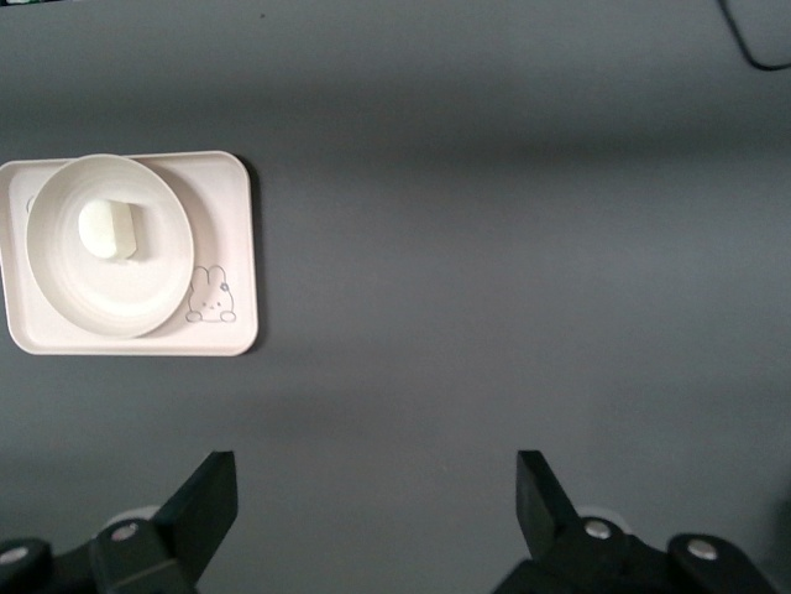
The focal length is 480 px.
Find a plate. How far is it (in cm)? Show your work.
Pixel: (111, 297)
Endpoints: (109, 155), (109, 335)
Size in the image = 335 - 155 = 180 px
Real size ≈ 20.0 cm
Depth = focal length * real size / size in the image = 480 * 20.0 / 180 = 53.3 cm
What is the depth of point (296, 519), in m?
0.561
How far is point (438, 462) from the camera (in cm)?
53.1
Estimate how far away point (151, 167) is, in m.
0.524
